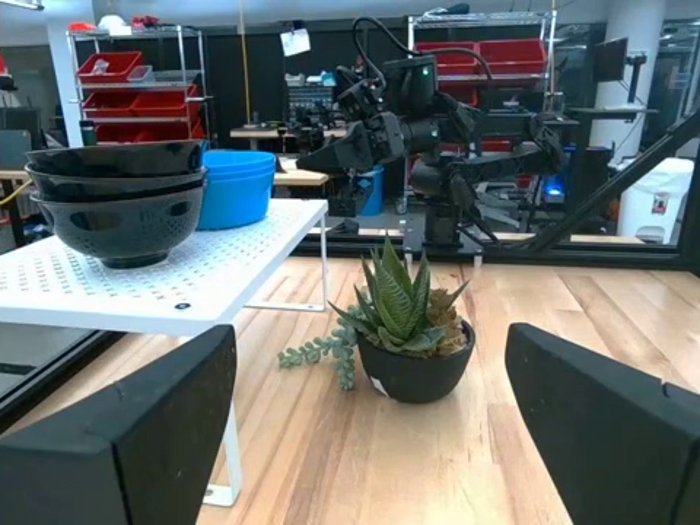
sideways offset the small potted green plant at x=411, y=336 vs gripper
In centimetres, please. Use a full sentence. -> For the fingers to line up with the small potted green plant at x=411, y=336, the hand should shift 5.2 centimetres right.
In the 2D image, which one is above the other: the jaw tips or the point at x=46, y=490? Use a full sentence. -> The jaw tips appear above the point at x=46, y=490 in the 2D image.
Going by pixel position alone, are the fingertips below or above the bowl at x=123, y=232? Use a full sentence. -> The fingertips appear below the bowl at x=123, y=232 in the 2D image.
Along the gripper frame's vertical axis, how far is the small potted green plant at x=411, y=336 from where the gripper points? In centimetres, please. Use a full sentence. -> In the tool frame, the vertical correction needed to align with the small potted green plant at x=411, y=336 is 12.5 centimetres down.
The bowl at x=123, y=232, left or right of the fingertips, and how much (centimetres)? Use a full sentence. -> The lateral move that lines the hand up with the bowl at x=123, y=232 is 14.7 centimetres left.
